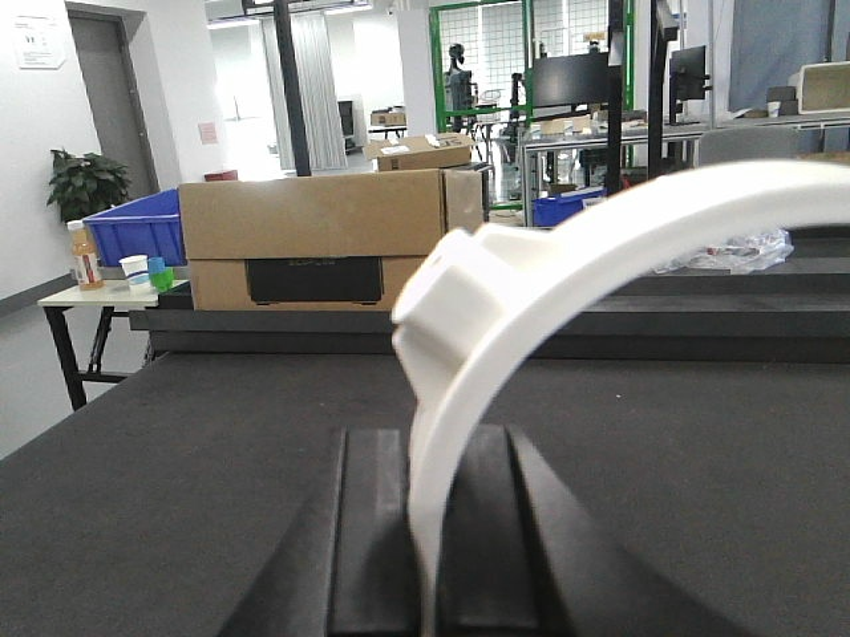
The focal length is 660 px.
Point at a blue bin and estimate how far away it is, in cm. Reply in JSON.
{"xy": [142, 226], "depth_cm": 175.7}
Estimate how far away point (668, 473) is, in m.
0.689
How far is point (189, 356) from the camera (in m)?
1.147
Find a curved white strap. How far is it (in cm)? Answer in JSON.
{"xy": [492, 292], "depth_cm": 8.2}
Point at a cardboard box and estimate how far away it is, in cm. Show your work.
Location: (299, 242)
Edges: (329, 177), (337, 309)
Apparent span = sqrt((337 - 329)**2 + (309 - 177)**2) = 132 px
Actual span ~ 21.2 cm
Distance = focal length * actual span / apparent span = 660 * 21.2 / 132 = 106.0 cm
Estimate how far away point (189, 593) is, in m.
0.587
